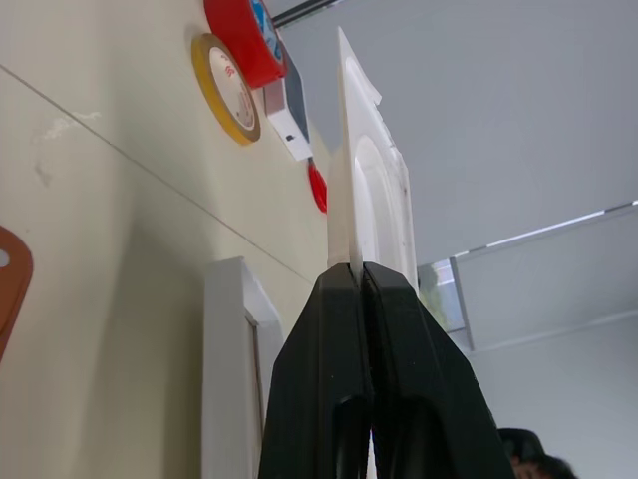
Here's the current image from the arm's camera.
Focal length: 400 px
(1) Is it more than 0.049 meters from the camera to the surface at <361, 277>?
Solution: Yes
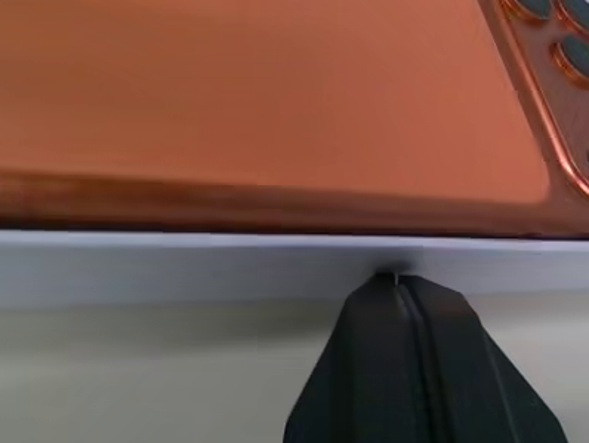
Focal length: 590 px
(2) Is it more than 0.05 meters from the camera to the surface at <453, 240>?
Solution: Yes
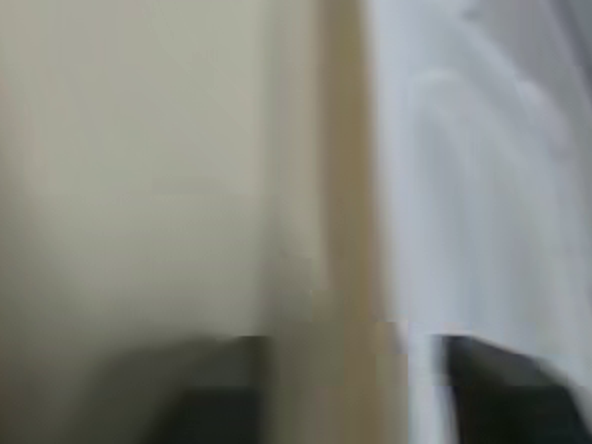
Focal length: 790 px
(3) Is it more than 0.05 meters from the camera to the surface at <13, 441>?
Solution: Yes
